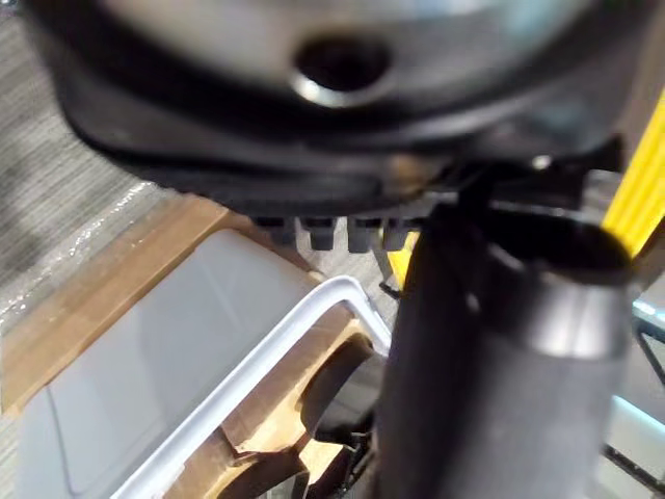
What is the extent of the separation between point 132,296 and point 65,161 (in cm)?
27.6

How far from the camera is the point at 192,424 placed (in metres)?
0.367

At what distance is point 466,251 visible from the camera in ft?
0.162

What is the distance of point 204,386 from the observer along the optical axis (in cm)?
38.6

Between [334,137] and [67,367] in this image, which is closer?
[334,137]

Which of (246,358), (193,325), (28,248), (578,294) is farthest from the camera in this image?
(28,248)

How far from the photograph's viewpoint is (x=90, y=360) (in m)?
0.522

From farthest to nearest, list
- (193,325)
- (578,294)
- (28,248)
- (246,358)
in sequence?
(28,248) > (193,325) > (246,358) > (578,294)

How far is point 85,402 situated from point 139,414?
0.455ft

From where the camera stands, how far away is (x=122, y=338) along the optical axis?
20.37 inches

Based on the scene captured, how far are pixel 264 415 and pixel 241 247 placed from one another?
262mm

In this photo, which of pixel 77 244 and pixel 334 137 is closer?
pixel 334 137

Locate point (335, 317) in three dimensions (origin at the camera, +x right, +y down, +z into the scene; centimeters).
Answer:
(-1.6, 7.1, 44.3)

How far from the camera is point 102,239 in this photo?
26.13 inches

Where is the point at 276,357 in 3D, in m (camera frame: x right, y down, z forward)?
(-0.087, 0.111, 0.387)

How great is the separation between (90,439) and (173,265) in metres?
0.282

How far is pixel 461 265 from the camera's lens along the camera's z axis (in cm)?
5.0

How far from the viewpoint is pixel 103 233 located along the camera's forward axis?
0.659 meters

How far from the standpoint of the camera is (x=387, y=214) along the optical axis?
7.5cm

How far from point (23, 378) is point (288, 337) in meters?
0.574

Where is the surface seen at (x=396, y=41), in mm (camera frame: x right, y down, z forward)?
(6, -28, 38)

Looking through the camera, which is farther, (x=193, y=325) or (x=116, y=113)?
(x=193, y=325)
